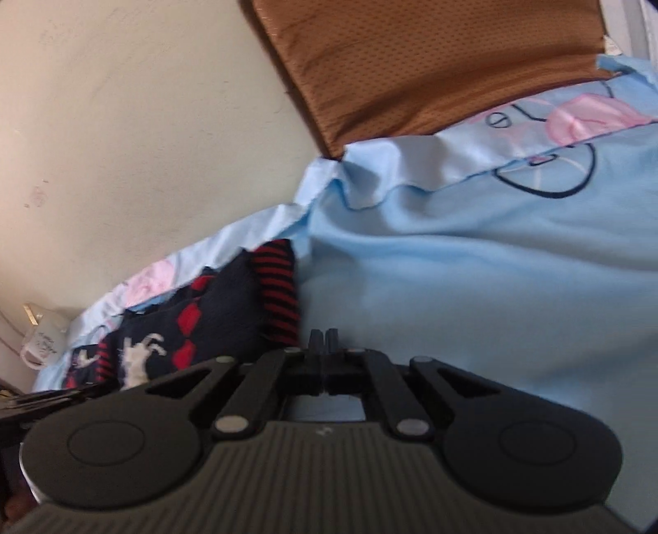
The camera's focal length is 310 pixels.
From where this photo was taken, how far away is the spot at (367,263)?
Roughly 18.2 cm.
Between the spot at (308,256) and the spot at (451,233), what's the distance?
Straight line: 9.6 cm.
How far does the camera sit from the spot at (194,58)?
The camera is 17.5 cm from the spot at (194,58).
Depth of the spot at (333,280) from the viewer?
That's 18.7 cm.
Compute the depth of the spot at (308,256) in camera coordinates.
Maybe 21.0 cm.
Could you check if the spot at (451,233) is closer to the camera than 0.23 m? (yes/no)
yes
